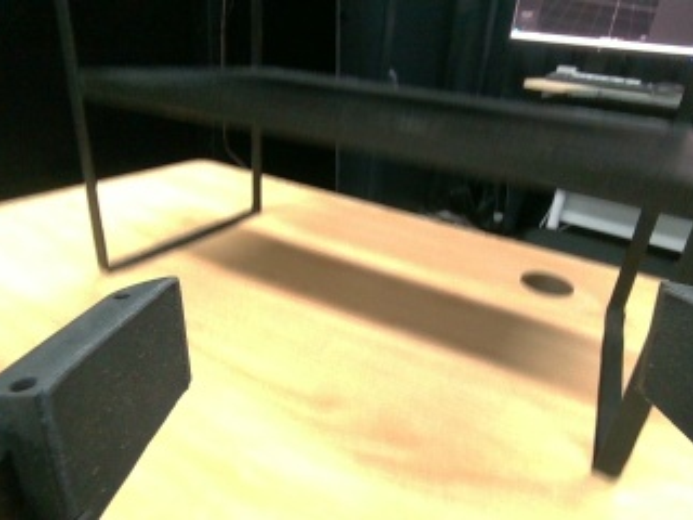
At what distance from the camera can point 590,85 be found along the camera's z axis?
1524 millimetres

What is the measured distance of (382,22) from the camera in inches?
65.52

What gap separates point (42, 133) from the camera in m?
1.21

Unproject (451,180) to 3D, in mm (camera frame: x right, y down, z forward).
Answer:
(470, -352, 2077)

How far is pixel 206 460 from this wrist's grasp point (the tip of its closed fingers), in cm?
24.5

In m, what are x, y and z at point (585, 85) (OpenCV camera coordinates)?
(0.797, -0.580, 1.520)

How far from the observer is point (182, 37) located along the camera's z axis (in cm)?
148.8

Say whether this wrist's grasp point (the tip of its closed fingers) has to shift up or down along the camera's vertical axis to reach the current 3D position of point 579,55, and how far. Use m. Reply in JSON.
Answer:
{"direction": "up", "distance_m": 0.833}

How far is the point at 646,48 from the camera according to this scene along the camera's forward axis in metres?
1.64

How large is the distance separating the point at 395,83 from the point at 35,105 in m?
1.21

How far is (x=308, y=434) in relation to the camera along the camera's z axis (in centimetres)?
32.4

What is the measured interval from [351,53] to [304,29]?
0.36 metres

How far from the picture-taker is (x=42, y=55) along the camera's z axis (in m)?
1.16

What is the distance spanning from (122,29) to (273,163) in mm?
616

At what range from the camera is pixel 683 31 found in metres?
1.58

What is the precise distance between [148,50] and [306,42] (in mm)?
463

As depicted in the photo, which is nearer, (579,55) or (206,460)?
(206,460)

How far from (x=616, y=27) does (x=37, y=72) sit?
1.86 metres

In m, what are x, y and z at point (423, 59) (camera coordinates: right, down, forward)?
(0.334, -0.866, 2.015)

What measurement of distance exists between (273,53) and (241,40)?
13.5 cm

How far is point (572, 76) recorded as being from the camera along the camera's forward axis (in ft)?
5.57
